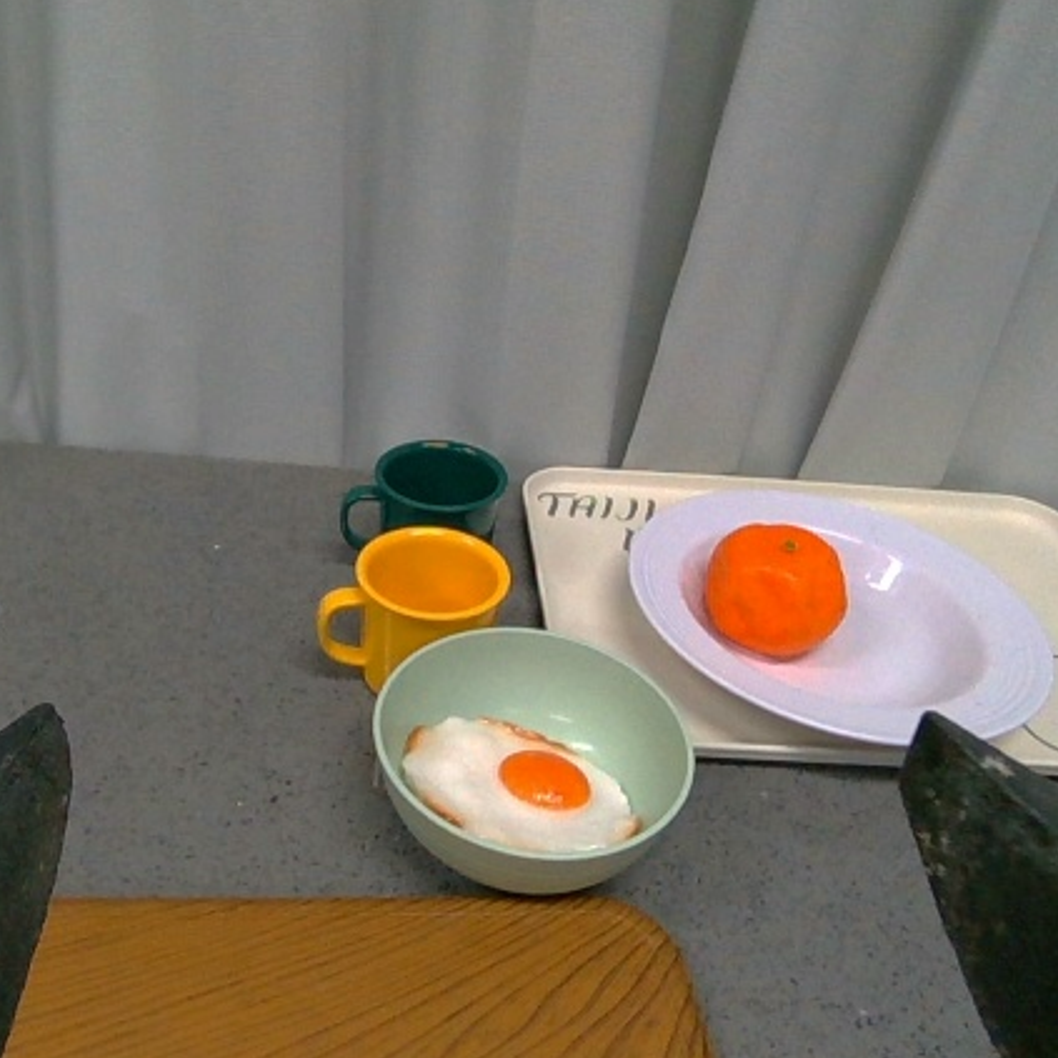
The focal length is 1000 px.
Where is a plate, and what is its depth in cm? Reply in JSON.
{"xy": [934, 634], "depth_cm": 58.4}
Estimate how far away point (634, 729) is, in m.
0.451
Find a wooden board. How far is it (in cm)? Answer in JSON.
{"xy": [201, 1021], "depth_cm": 35.0}
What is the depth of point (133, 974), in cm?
36.4
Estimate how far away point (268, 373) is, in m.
0.683
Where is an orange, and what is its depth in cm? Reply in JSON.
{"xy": [774, 581], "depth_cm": 52.9}
